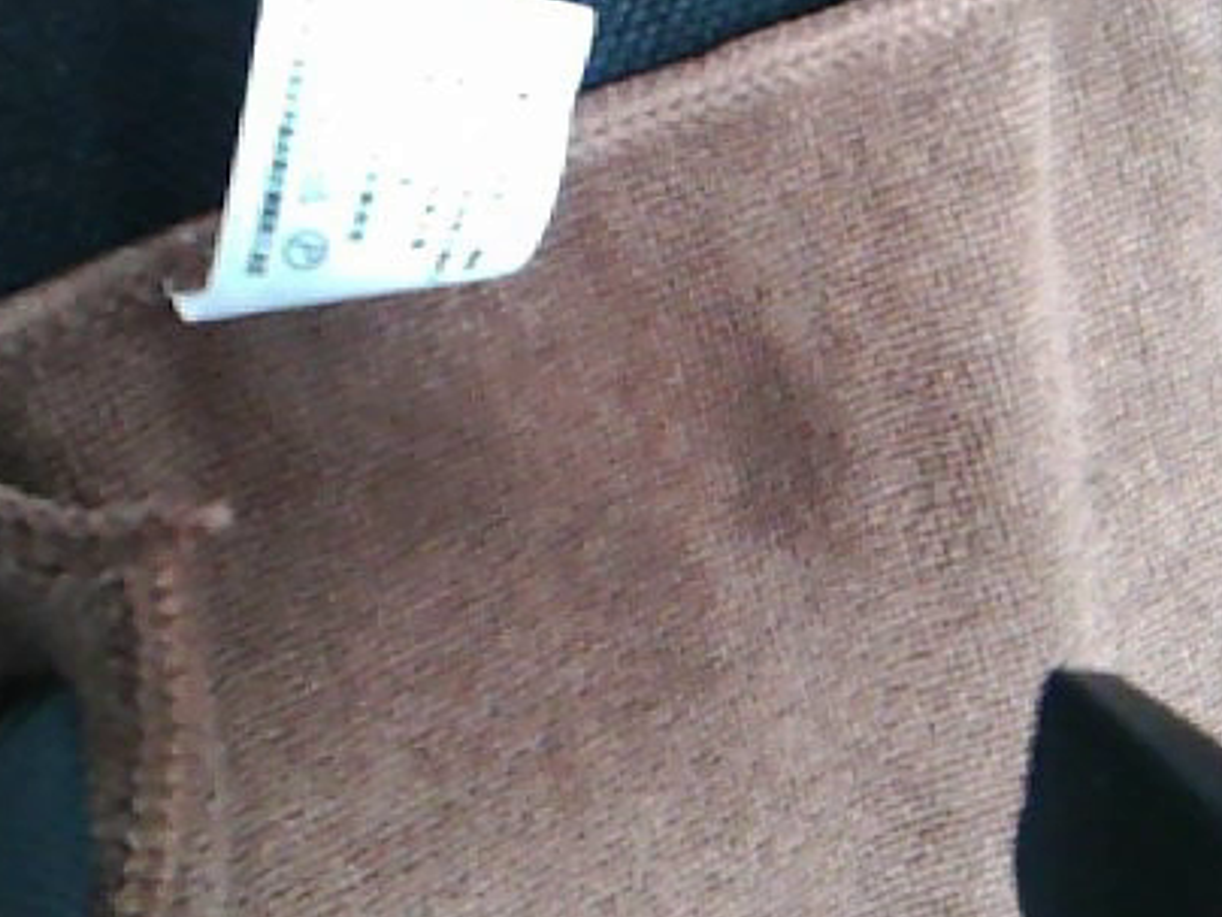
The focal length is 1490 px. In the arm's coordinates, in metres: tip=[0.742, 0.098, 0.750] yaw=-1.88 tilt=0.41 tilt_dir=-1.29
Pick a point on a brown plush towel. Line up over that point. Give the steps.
Brown plush towel: at (555, 646)
Where the gripper would land: (480, 706)
Offset right in the image ≈ 0.008 m
Offset up in the image ≈ 0.005 m
Image right, in the arm's axes = (cos(yaw), sin(yaw)) = (cos(-1.88), sin(-1.88)) = (-0.304, -0.953)
Image up, in the arm's axes = (-sin(yaw), cos(yaw)) = (0.953, -0.304)
Move = offset right × image right + offset up × image up = 0.008 × (-0.304, -0.953) + 0.005 × (0.953, -0.304) = (0.002, -0.009) m
Goal = tip + move = (0.742, 0.098) + (0.002, -0.009) = (0.744, 0.089) m
Length of the move = √(0.002² + (-0.009)²) = 0.009 m
Lined up before the move (within 0.02 m)? 0.009 < 0.02, so yes
